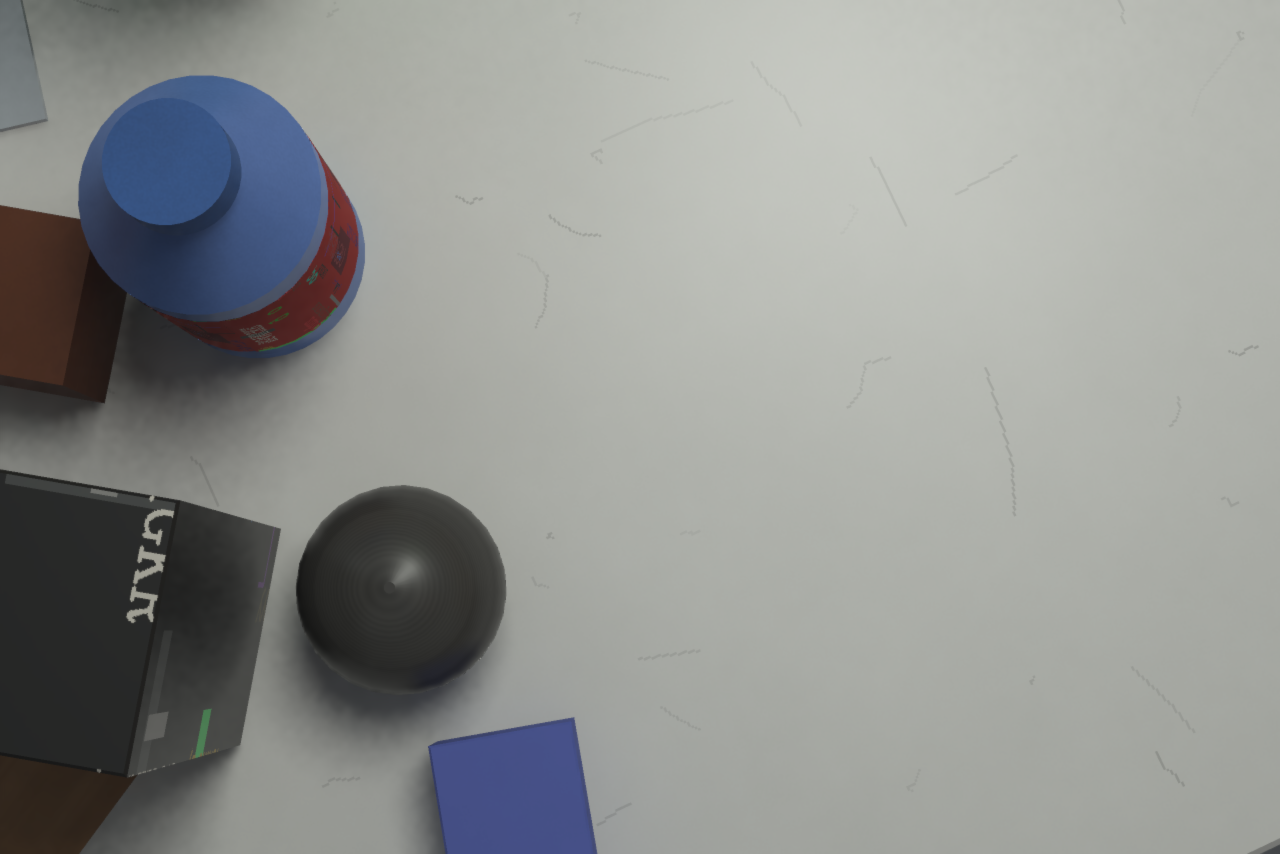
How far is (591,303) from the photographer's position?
2.015 feet

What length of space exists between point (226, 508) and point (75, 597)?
0.453 feet

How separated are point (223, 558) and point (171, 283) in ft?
0.229

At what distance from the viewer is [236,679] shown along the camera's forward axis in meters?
0.578

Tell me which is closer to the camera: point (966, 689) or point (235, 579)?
point (235, 579)

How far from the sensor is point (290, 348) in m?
0.606

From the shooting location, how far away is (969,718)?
603 mm

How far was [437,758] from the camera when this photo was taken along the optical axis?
57.3 centimetres

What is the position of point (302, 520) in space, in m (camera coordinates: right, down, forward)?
(-0.096, 0.027, 0.608)

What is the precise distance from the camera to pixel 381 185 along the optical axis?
618mm

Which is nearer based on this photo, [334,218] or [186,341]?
[334,218]

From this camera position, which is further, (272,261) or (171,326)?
(171,326)

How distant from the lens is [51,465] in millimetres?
610

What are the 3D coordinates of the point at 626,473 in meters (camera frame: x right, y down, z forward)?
(-0.004, 0.013, 0.610)

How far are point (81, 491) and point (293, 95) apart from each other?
185 mm

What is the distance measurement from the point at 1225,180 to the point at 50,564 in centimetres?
34.9

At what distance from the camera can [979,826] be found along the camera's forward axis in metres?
0.600
